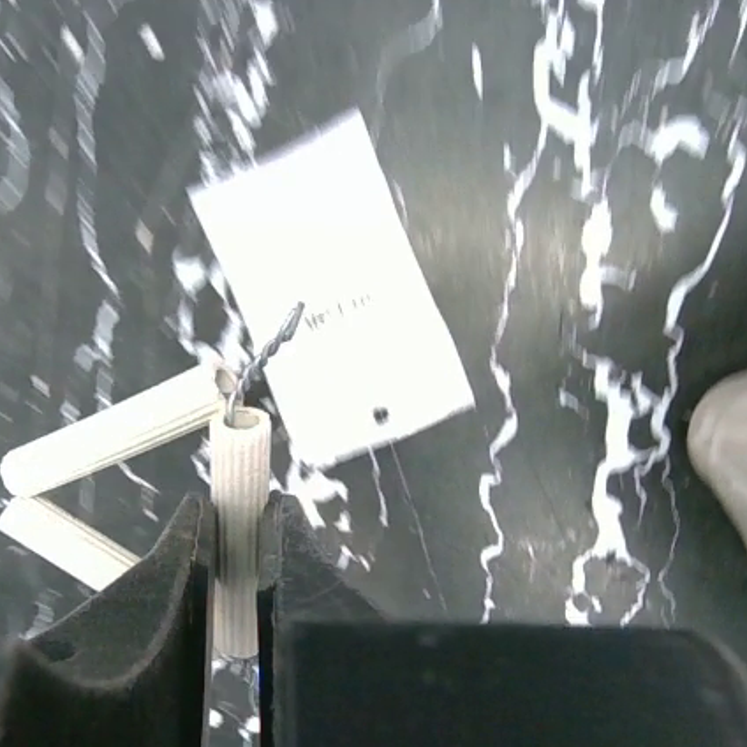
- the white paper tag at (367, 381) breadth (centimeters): 6
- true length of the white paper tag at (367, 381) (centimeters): 10
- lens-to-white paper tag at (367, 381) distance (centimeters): 25
